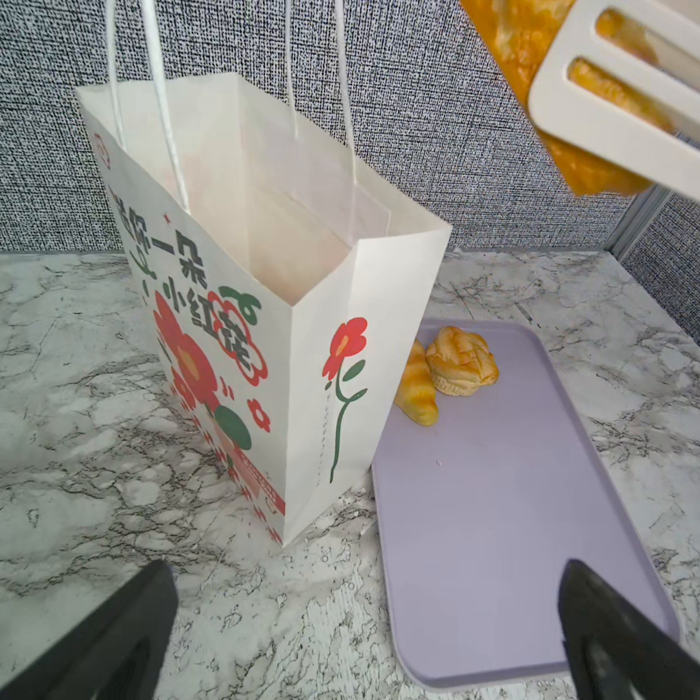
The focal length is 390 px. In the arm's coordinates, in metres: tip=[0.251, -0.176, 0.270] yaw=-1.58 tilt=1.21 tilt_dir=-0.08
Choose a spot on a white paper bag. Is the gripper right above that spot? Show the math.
White paper bag: pixel (266, 331)
Where the gripper would land: (294, 688)
Gap right in the picture ≈ -0.038 m
Gap up in the picture ≈ 0.099 m
Picture right, in the arm's axes = (cos(yaw), sin(yaw)) = (cos(-1.58), sin(-1.58)) = (-0.009, -1.000)
Picture up, in the arm's axes = (-sin(yaw), cos(yaw)) = (1.000, -0.009)
Move = gap right × picture right + gap up × picture up = -0.038 × (-0.009, -1.000) + 0.099 × (1.000, -0.009) = (0.099, 0.037) m
New position = tip + move = (0.251, -0.176) + (0.099, 0.037) = (0.350, -0.139) m
Length of the move = √(0.099² + 0.037²) = 0.106 m
Lined up (within 0.02 m)? 0.106 ≥ 0.02, so no
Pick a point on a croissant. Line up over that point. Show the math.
Croissant: pixel (413, 399)
Where the gripper would land: (294, 688)
Gap right in the picture ≈ 0.104 m
Gap up in the picture ≈ 0.234 m
Picture right, in the arm's axes = (cos(yaw), sin(yaw)) = (cos(-1.58), sin(-1.58)) = (-0.009, -1.000)
Picture up, in the arm's axes = (-sin(yaw), cos(yaw)) = (1.000, -0.009)
Move = gap right × picture right + gap up × picture up = 0.104 × (-0.009, -1.000) + 0.234 × (1.000, -0.009) = (0.233, -0.106) m
New position = tip + move = (0.251, -0.176) + (0.233, -0.106) = (0.484, -0.282) m
Length of the move = √(0.233² + (-0.106)²) = 0.256 m
Lined up before the move (within 0.02 m)? 0.256 ≥ 0.02, so no
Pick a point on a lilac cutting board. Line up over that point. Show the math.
Lilac cutting board: pixel (499, 501)
Where the gripper would land: (294, 688)
Gap right in the picture ≈ 0.195 m
Gap up in the picture ≈ 0.144 m
Picture right, in the arm's axes = (cos(yaw), sin(yaw)) = (cos(-1.58), sin(-1.58)) = (-0.009, -1.000)
Picture up, in the arm's axes = (-sin(yaw), cos(yaw)) = (1.000, -0.009)
Move = gap right × picture right + gap up × picture up = 0.195 × (-0.009, -1.000) + 0.144 × (1.000, -0.009) = (0.142, -0.196) m
New position = tip + move = (0.251, -0.176) + (0.142, -0.196) = (0.393, -0.372) m
Length of the move = √(0.142² + (-0.196)²) = 0.242 m
Lined up before the move (within 0.02 m)? 0.242 ≥ 0.02, so no
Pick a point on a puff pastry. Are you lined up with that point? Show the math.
Puff pastry: pixel (460, 360)
Where the gripper would land: (294, 688)
Gap right in the picture ≈ 0.161 m
Gap up in the picture ≈ 0.284 m
Picture right, in the arm's axes = (cos(yaw), sin(yaw)) = (cos(-1.58), sin(-1.58)) = (-0.009, -1.000)
Picture up, in the arm's axes = (-sin(yaw), cos(yaw)) = (1.000, -0.009)
Move = gap right × picture right + gap up × picture up = 0.161 × (-0.009, -1.000) + 0.284 × (1.000, -0.009) = (0.283, -0.164) m
New position = tip + move = (0.251, -0.176) + (0.283, -0.164) = (0.534, -0.340) m
Length of the move = √(0.283² + (-0.164)²) = 0.327 m
Lined up (within 0.02 m)? 0.327 ≥ 0.02, so no
